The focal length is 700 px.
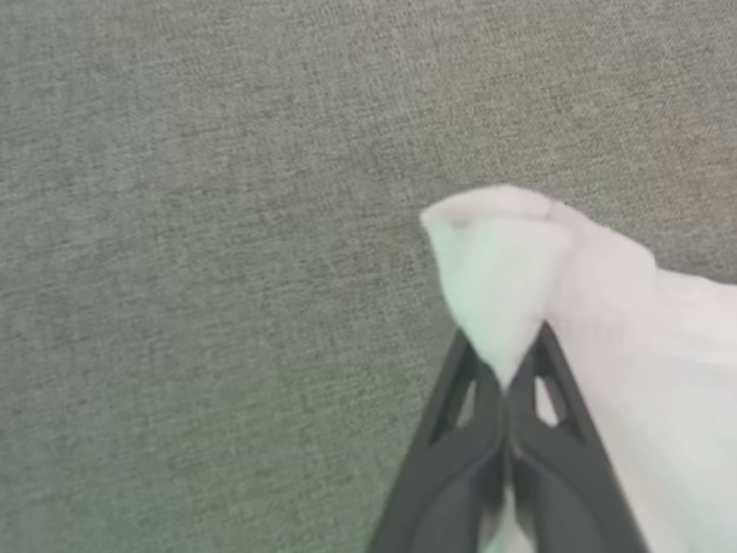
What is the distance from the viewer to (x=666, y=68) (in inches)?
6.64

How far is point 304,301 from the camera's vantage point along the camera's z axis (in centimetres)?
16.3

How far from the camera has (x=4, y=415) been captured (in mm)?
164

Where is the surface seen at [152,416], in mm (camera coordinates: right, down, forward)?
(-44, 29, 161)

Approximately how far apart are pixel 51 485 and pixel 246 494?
39 mm

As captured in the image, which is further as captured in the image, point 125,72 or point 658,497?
point 125,72

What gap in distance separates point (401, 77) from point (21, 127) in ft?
0.292

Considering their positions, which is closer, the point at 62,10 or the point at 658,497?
the point at 658,497

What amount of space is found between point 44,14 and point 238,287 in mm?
88

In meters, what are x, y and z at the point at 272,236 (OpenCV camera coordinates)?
(-0.021, -0.009, 0.167)

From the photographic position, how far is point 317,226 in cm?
16.6

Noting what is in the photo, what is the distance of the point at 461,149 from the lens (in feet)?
0.549

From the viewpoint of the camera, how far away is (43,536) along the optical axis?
0.158m

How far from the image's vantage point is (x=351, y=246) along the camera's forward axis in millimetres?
164

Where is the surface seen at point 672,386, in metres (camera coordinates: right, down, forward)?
(0.060, 0.022, 0.133)

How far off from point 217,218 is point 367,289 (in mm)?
38

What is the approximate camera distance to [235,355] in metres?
0.162

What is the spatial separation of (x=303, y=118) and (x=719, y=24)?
0.114m

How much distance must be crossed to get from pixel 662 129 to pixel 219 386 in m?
0.120

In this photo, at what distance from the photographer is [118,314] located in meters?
0.167
